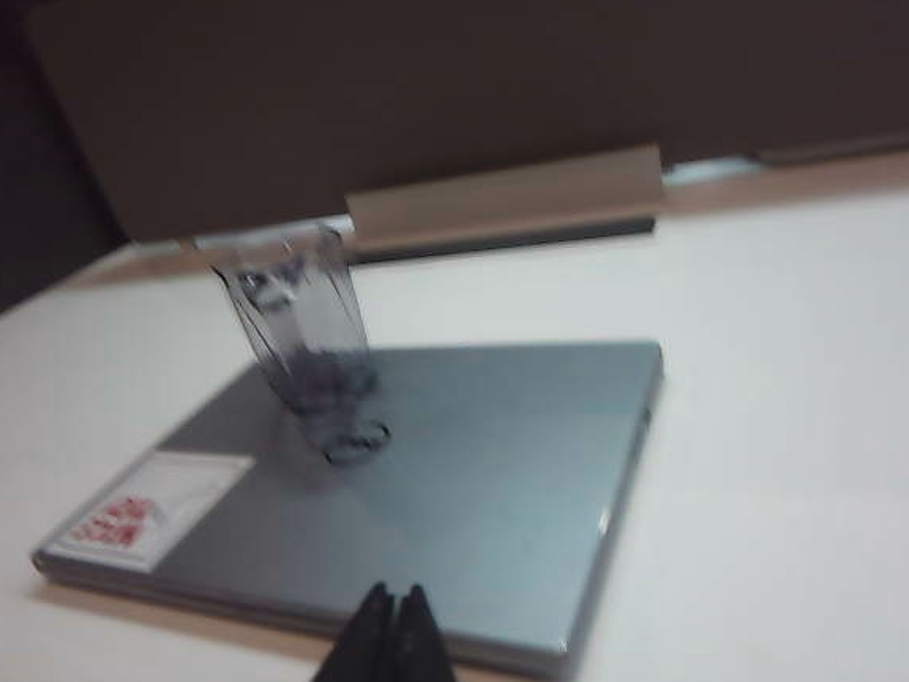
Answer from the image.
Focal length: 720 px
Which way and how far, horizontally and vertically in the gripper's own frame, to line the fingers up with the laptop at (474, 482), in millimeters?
8 mm right; 175 mm down.

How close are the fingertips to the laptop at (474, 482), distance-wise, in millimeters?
Roughly 275 mm.

